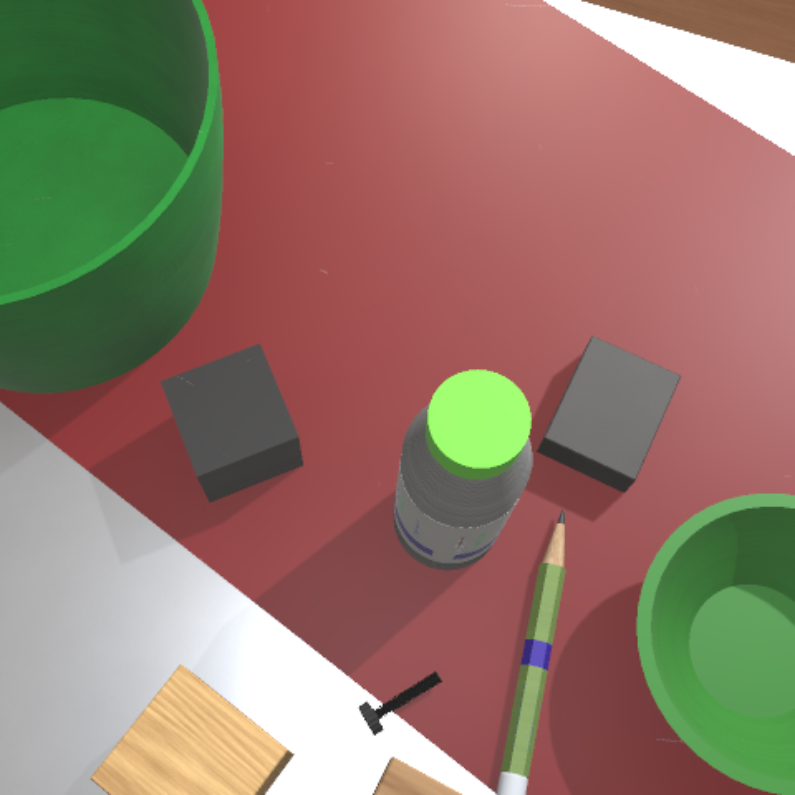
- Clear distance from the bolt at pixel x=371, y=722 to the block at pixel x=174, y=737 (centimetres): 2.9 centimeters
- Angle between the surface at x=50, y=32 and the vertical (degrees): 8°
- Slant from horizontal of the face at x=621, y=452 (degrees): 0°
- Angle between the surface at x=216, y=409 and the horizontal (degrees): 0°
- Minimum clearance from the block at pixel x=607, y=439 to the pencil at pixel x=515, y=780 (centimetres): 1.9 centimeters
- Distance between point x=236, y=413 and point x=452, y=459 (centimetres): 12.1 centimeters
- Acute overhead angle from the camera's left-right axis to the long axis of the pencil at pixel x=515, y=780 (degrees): 77°
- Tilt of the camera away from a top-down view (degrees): 19°
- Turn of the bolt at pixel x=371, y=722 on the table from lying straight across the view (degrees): 31°
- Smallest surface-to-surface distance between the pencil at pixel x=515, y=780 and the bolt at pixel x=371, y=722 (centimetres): 2.7 centimeters
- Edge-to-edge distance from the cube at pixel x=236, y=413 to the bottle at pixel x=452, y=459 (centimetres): 3.9 centimeters
